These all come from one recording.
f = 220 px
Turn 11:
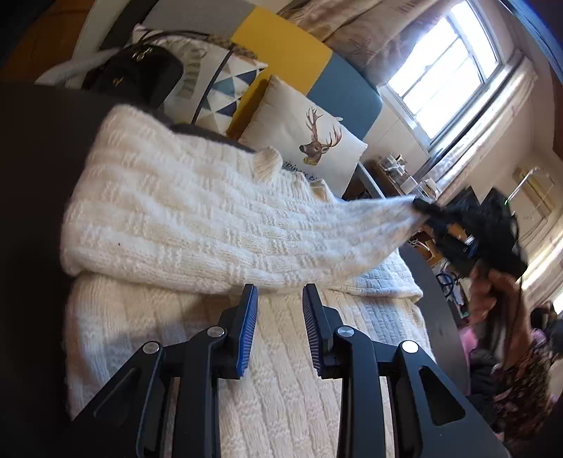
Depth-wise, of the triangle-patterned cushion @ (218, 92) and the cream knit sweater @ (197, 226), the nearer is the cream knit sweater.
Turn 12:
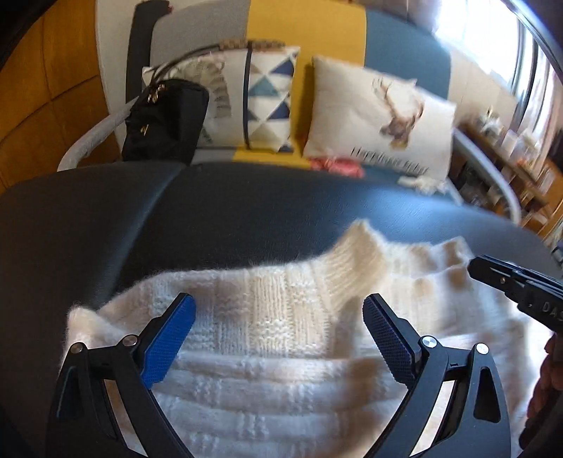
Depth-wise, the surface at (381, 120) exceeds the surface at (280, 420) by 41.3 cm.
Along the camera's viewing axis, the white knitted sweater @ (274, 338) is 9.9 cm out.
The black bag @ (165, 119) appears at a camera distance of 43.6 cm.
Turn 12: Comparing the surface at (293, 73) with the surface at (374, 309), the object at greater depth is the surface at (293, 73).
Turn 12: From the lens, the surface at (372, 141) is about 51.9 cm away.
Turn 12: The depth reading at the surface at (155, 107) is 43.6 cm.
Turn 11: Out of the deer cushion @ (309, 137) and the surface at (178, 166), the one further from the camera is the deer cushion @ (309, 137).
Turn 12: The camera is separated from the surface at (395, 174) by 57.4 cm.
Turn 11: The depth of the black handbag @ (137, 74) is 37.5 cm.
